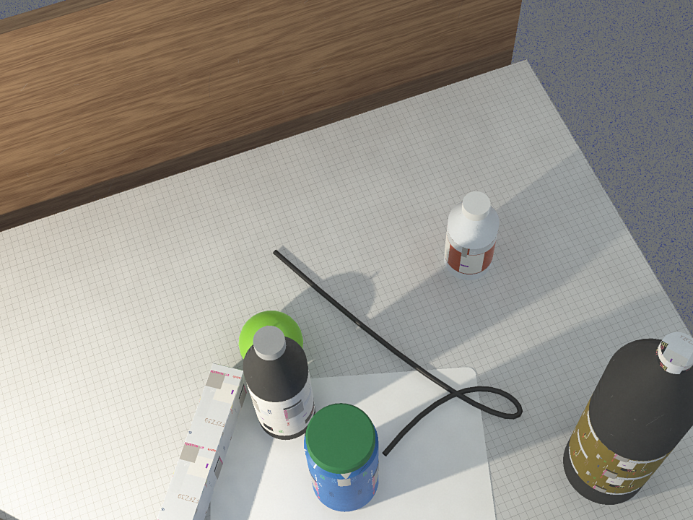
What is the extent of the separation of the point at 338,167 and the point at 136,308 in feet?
1.002

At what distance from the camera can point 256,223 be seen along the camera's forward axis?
1.236 metres

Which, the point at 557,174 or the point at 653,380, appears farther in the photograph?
the point at 557,174

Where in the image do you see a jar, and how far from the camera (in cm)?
[342, 456], 94.1 cm

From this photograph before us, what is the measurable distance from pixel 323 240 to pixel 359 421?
32.1 centimetres

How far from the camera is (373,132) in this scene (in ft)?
4.248

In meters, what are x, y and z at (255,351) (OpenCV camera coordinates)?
(-0.085, 0.086, 0.948)

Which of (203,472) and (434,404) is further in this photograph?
(434,404)

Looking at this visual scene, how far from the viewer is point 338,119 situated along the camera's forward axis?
1394mm

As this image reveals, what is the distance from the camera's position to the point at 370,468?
0.967m

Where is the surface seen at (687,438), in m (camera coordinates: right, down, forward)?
(0.369, 0.192, 1.091)

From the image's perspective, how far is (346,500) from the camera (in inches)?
40.08

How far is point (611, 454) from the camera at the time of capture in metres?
0.935

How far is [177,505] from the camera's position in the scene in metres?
1.027

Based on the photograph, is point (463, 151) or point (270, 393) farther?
point (463, 151)

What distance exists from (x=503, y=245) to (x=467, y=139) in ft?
0.525

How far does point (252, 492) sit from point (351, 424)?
0.610 feet

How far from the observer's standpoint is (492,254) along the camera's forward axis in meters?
1.166
